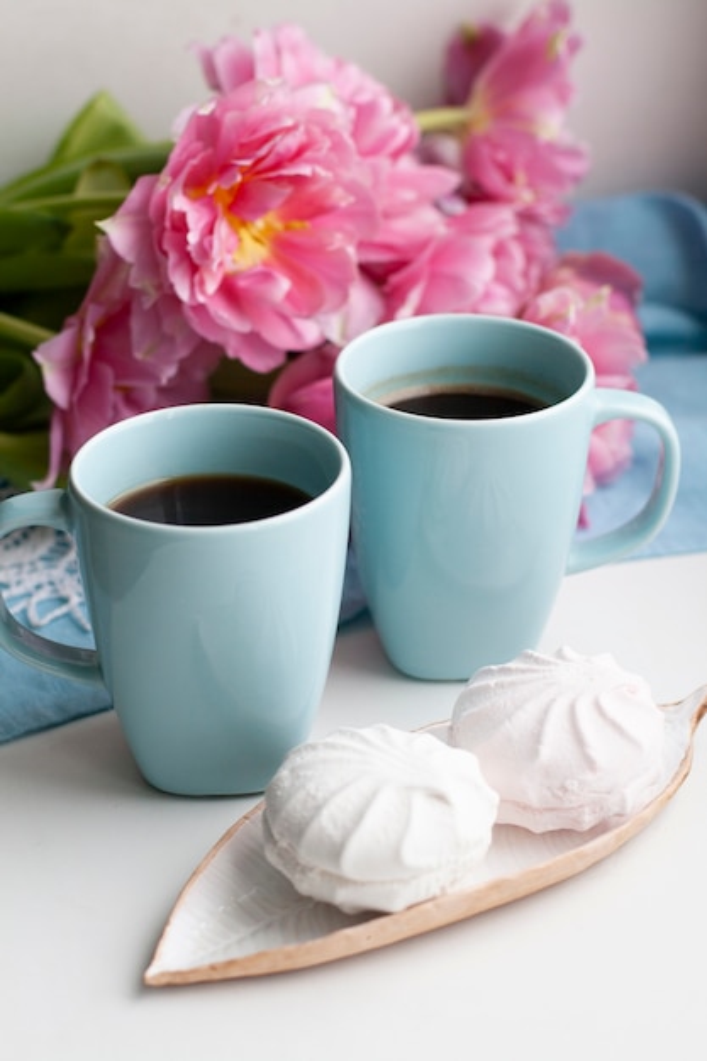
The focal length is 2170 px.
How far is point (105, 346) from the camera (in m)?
0.77
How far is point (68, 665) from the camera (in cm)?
67.4
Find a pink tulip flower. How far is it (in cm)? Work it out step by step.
Location: (251, 221)
Opposite edges: (224, 349), (285, 88)
Size in pixels = √((285 - 224)² + (349 - 88)²) = 268 px
True size ≈ 9.1 cm
Distance = focal length · true size / size in pixels = 2170 · 9.1 / 268 = 73.7 cm
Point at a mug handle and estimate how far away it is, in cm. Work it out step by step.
Location: (660, 487)
Opposite edges: (616, 558), (650, 397)
Size in pixels = √((650 - 616)² + (558 - 397)²) = 165 px
True size ≈ 5.5 cm
Distance = focal length · true size / size in pixels = 2170 · 5.5 / 165 = 72.3 cm
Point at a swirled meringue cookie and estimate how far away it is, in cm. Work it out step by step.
Location: (377, 817)
Opposite edges: (263, 824), (495, 812)
Size in pixels = √((495 - 263)² + (824 - 812)²) = 232 px
True size ≈ 6.4 cm
Distance = focal length · true size / size in pixels = 2170 · 6.4 / 232 = 59.9 cm
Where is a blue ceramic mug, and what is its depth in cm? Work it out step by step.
Location: (477, 483)
Opposite edges: (456, 677), (494, 317)
Size in pixels = √((494 - 456)² + (677 - 317)²) = 362 px
True size ≈ 11.6 cm
Distance = focal length · true size / size in pixels = 2170 · 11.6 / 362 = 69.5 cm
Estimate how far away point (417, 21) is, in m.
0.97
